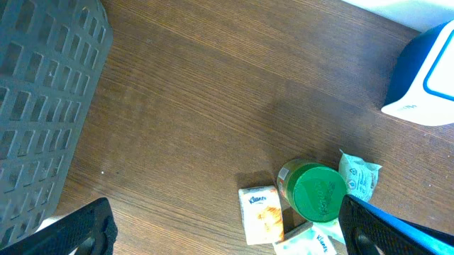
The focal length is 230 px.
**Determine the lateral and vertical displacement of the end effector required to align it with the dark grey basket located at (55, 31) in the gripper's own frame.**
163 mm left / 59 mm up

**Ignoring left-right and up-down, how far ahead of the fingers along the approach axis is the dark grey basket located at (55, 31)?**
164 mm

